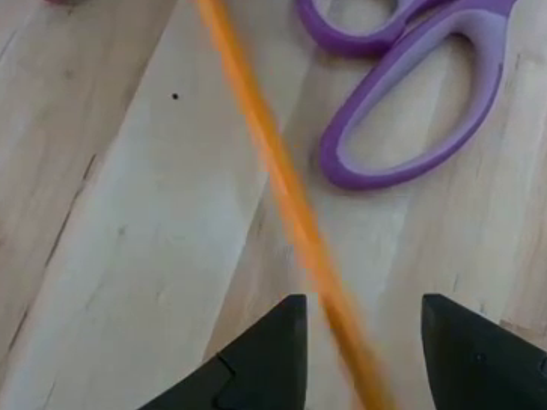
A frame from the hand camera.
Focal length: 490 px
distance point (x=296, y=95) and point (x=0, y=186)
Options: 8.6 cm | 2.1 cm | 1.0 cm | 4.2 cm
8.6 cm
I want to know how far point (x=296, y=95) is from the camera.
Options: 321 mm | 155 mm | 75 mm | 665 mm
155 mm
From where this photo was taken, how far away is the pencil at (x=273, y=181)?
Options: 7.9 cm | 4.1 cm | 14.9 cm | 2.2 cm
14.9 cm
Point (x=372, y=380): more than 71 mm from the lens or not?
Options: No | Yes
Yes
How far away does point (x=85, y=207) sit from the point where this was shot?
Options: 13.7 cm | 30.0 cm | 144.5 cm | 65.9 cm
13.7 cm
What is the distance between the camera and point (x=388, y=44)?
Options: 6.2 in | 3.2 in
6.2 in
